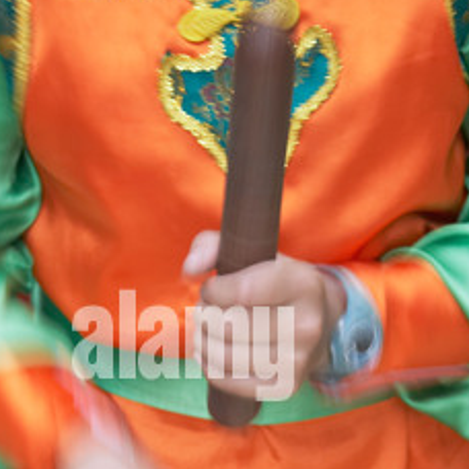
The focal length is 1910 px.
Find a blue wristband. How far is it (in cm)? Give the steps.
Location: (352, 332)
Edges: (350, 375), (354, 278)
Size in the image = sqrt((354 - 350)**2 + (375 - 278)**2) = 97 px
Actual size ~ 5.5 cm
Depth = focal length * actual size / size in the image = 1910 * 5.5 / 97 = 108.3 cm
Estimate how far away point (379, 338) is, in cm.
109.3
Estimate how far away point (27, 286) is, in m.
1.21
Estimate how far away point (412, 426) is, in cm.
120.6
